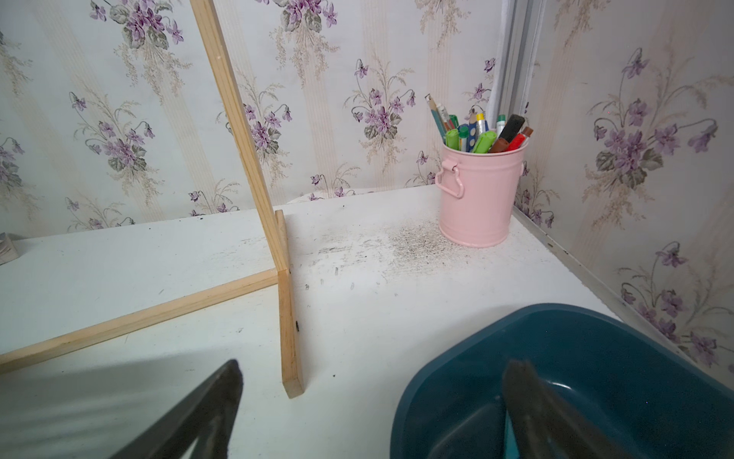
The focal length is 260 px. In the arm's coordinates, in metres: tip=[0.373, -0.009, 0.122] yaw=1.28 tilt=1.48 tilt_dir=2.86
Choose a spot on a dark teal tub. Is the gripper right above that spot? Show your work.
Dark teal tub: pixel (596, 357)
Going straight down, the gripper lands at: (381, 440)
Offset right in the image ≈ 0.144 m
Offset up in the image ≈ 0.050 m
Image right, in the arm's axes = (cos(yaw), sin(yaw)) = (cos(1.28), sin(1.28)) = (0.287, 0.958)
Image up, in the arm's axes = (-sin(yaw), cos(yaw)) = (-0.958, 0.287)
Move = offset right * image right + offset up * image up = 0.144 * (0.287, 0.958) + 0.050 * (-0.958, 0.287) = (-0.007, 0.152) m
Goal = tip + move = (0.373, -0.009) + (-0.007, 0.152) = (0.366, 0.143) m
Distance to move = sqrt((-0.007)^2 + 0.152^2) = 0.152 m
Lined up (within 0.02 m)? 0.152 >= 0.02, so no
